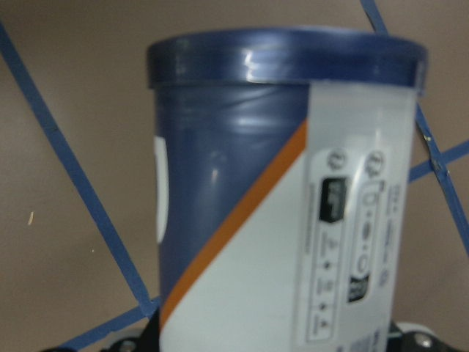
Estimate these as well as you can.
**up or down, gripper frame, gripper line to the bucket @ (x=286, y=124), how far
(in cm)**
7.8 centimeters up

